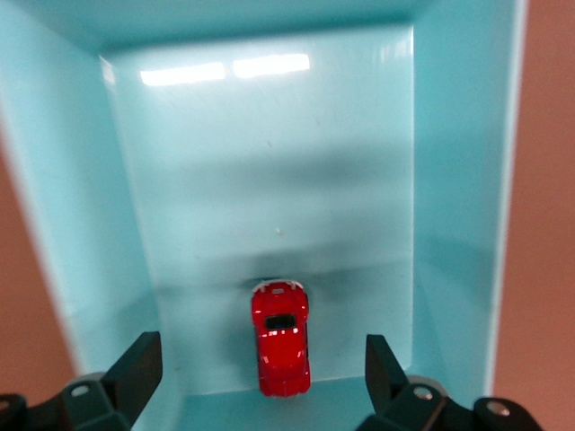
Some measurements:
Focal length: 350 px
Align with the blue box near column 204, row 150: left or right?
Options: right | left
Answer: left
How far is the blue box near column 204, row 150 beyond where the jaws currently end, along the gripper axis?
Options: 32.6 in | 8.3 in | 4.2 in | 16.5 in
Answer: 4.2 in
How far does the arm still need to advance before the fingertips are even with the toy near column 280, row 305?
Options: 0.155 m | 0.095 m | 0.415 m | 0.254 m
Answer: 0.095 m
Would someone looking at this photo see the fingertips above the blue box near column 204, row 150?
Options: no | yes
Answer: no
